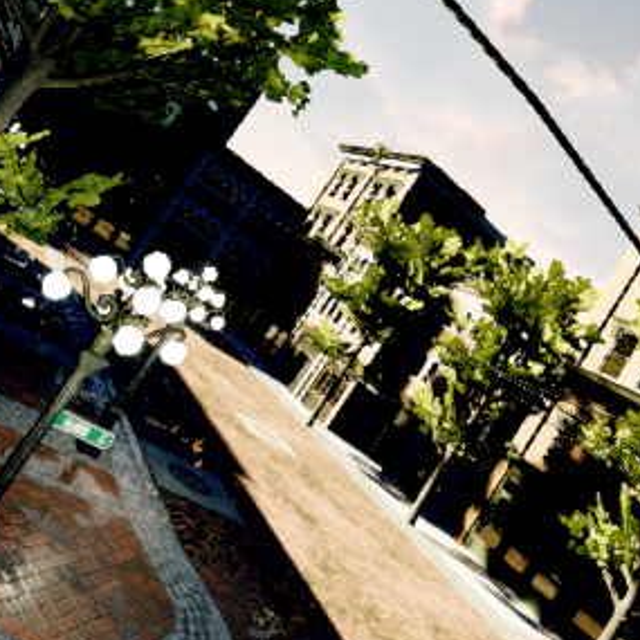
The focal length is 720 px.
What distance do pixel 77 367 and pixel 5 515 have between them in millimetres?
3357

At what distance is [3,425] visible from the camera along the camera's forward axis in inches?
453

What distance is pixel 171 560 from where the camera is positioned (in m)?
10.8

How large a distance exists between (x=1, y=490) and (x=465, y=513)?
81.9 ft

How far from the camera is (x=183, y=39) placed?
6.95m

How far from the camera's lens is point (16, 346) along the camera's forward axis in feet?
51.4

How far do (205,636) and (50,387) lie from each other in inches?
269

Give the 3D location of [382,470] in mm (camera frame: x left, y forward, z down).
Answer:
(-2872, 32210, 6509)

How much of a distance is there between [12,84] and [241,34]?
2297 mm

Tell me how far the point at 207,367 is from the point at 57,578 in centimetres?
2130

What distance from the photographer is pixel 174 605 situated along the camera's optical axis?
988 cm

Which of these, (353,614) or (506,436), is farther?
(506,436)

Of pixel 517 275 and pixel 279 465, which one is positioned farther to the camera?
pixel 517 275

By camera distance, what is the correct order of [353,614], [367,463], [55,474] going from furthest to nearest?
[367,463], [353,614], [55,474]

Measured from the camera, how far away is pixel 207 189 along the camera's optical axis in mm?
45911

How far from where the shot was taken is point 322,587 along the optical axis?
1420 cm

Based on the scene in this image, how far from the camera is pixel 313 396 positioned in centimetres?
3646

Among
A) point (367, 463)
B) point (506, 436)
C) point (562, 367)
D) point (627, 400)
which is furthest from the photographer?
point (367, 463)

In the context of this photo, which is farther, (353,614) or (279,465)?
(279,465)

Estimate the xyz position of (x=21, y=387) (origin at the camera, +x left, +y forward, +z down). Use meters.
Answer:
(5.37, 13.57, 1.16)

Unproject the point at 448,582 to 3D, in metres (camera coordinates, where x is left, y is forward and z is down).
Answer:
(-3.75, 21.17, 7.46)

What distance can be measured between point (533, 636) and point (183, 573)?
553 inches

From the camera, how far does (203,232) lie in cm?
4658
